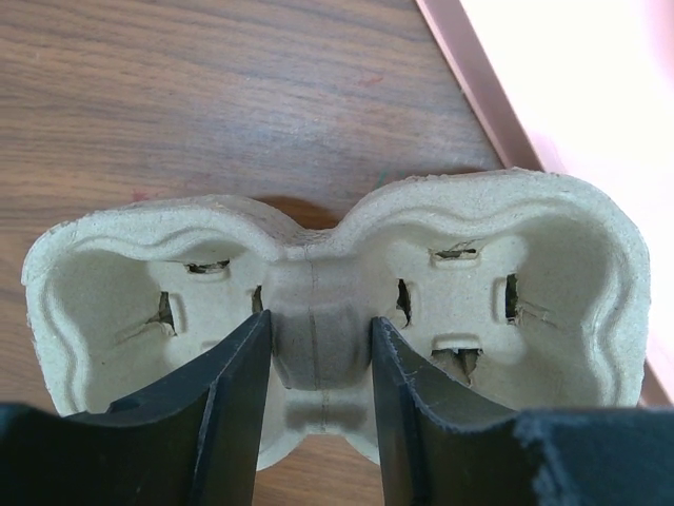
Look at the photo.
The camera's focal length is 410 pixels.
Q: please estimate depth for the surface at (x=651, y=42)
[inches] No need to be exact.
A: 6
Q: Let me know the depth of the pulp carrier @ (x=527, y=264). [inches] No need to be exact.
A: 6
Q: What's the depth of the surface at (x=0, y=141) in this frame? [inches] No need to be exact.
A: 9
